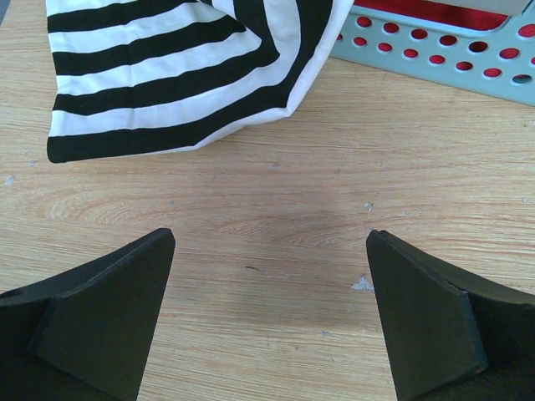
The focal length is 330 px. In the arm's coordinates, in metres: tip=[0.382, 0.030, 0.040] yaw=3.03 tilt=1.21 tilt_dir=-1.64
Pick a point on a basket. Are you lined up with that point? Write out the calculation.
Basket: pixel (491, 63)
Where the gripper would land if lowered straight down: (264, 254)
Offset right in the image ≈ 0.124 m
Offset up in the image ≈ 0.090 m
Image right, in the arm's axes = (cos(yaw), sin(yaw)) = (cos(3.03), sin(3.03)) = (-0.994, 0.111)
Image up, in the arm's axes = (-sin(yaw), cos(yaw)) = (-0.111, -0.994)
Move = offset right × image right + offset up × image up = 0.124 × (-0.994, 0.111) + 0.090 × (-0.111, -0.994) = (-0.133, -0.076) m
Target = tip + move = (0.382, 0.030) + (-0.133, -0.076) = (0.249, -0.046) m
Distance to move = √((-0.133)² + (-0.076)²) = 0.153 m
Lined up (within 0.02 m)? 0.153 ≥ 0.02, so no
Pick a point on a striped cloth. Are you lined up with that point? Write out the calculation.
Striped cloth: pixel (160, 75)
Where the gripper would land if lowered straight down: (264, 254)
Offset right in the image ≈ -0.069 m
Offset up in the image ≈ 0.122 m
Image right, in the arm's axes = (cos(yaw), sin(yaw)) = (cos(3.03), sin(3.03)) = (-0.994, 0.111)
Image up, in the arm's axes = (-sin(yaw), cos(yaw)) = (-0.111, -0.994)
Move = offset right × image right + offset up × image up = -0.069 × (-0.994, 0.111) + 0.122 × (-0.111, -0.994) = (0.055, -0.129) m
Target = tip + move = (0.382, 0.030) + (0.055, -0.129) = (0.437, -0.099) m
Distance to move = √(0.055² + (-0.129)²) = 0.140 m
Lined up (within 0.02 m)? 0.140 ≥ 0.02, so no
